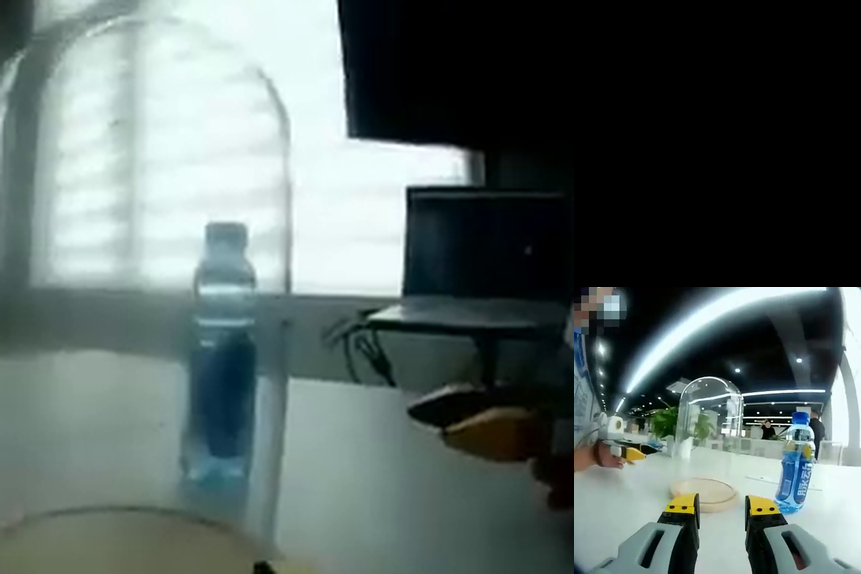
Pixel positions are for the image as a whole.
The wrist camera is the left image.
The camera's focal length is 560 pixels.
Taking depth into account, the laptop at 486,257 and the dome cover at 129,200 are 97.0 cm apart.
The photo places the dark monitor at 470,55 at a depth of 97.5 cm.
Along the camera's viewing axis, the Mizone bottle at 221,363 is 22.7 cm out.
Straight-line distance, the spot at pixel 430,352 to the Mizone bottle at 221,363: 120.4 cm.
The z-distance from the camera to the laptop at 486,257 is 106.9 cm.
